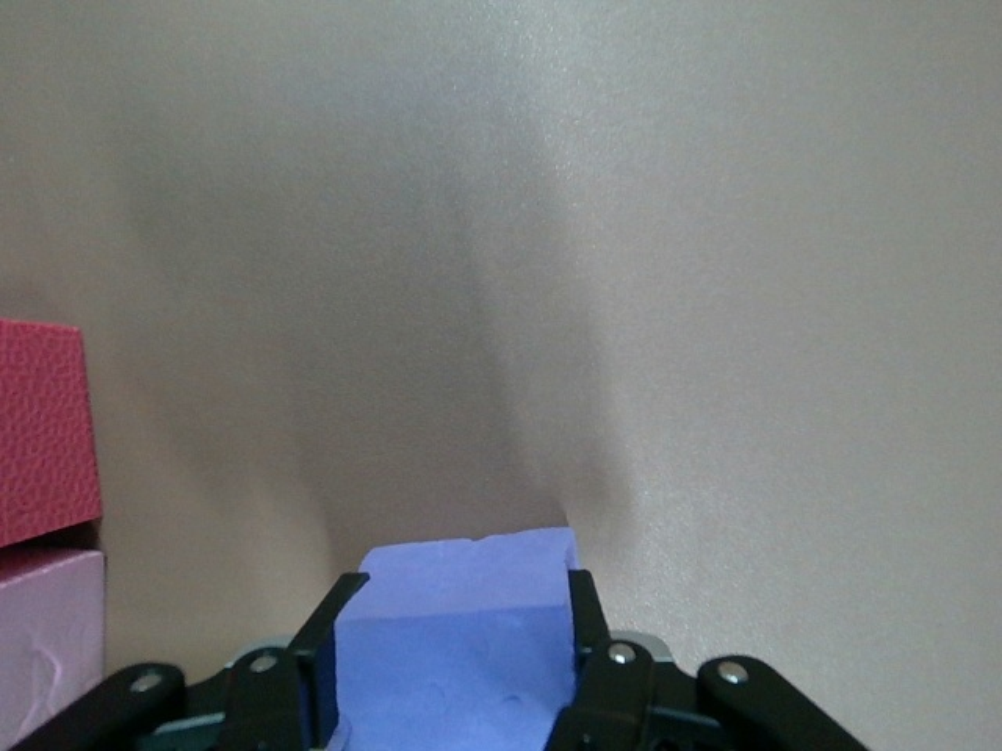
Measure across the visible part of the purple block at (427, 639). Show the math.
Real span ≈ 4.8 cm
Edge pixels: (337, 639), (573, 639)
Span in the image = 573 − 337 = 236 px
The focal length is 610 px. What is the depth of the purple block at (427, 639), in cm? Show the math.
Distance from the camera = focal length × real span / span in the image = 610 × 4.8 / 236 = 12.4 cm
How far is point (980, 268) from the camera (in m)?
0.177
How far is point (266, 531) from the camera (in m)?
0.185
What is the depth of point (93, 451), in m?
0.187
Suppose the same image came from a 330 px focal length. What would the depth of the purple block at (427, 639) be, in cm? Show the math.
Distance from the camera = focal length × real span / span in the image = 330 × 4.8 / 236 = 6.7 cm
